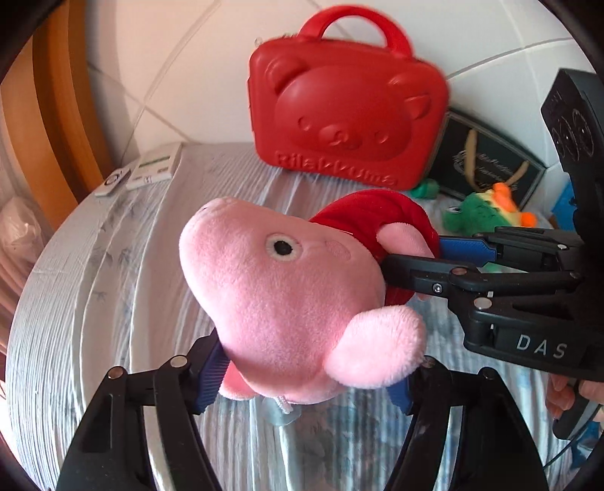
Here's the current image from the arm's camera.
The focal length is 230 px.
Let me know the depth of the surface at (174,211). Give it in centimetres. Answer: 31.4 cm
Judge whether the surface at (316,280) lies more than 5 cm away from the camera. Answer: yes
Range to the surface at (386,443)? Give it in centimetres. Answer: 14.8 cm
